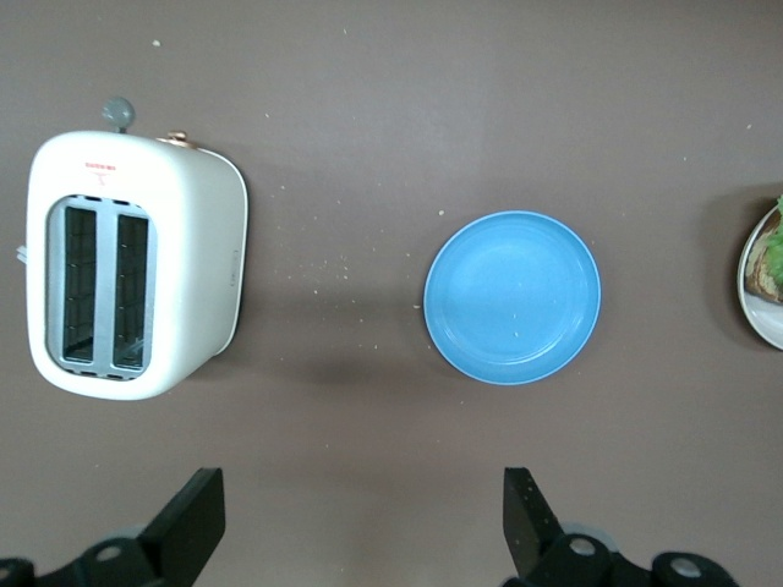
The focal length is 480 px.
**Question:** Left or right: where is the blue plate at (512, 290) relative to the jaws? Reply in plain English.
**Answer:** Right, judging by the image.

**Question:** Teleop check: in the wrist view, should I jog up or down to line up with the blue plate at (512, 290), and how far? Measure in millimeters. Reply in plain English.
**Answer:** Go 38 millimeters up.

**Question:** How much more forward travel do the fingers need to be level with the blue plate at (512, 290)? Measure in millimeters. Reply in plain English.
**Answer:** 386 millimeters.

